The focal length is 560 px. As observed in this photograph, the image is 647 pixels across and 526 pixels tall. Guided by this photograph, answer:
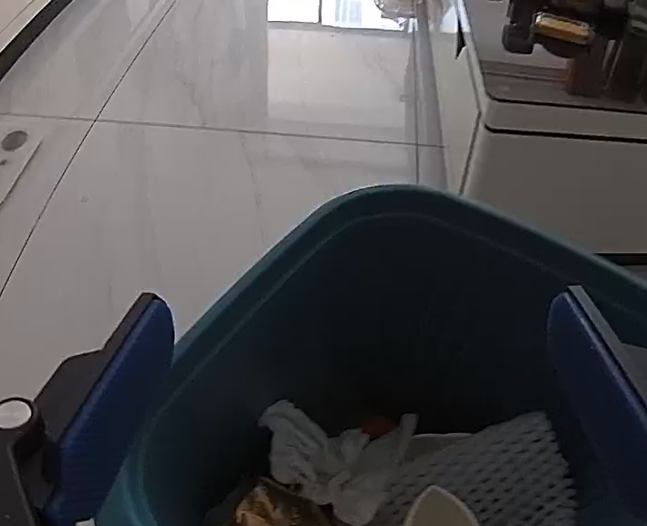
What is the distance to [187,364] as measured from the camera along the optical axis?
20.2cm

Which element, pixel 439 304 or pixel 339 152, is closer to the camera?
pixel 439 304

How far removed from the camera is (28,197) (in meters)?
1.162

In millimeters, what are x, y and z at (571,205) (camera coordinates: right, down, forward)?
(408, -84, 858)

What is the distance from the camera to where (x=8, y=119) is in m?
1.333

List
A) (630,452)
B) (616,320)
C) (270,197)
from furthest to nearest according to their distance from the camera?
(270,197), (616,320), (630,452)

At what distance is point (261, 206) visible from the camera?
1169mm

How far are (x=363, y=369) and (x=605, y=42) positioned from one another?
2.750ft

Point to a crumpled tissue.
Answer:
[328, 457]

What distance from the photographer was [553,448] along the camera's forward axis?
0.248 metres

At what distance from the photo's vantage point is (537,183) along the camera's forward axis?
82.3 cm

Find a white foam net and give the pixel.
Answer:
(500,478)

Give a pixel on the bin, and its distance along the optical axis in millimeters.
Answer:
[264,278], 220 millimeters

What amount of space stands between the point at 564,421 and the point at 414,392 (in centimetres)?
7.9

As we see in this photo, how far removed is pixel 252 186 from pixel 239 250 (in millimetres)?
175

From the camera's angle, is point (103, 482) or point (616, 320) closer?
point (103, 482)

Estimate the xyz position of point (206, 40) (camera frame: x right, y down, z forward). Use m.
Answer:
(-0.361, -0.655, 1.566)

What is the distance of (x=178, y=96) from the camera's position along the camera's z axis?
1397 millimetres

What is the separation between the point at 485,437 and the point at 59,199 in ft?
3.756

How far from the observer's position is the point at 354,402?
11.49 inches
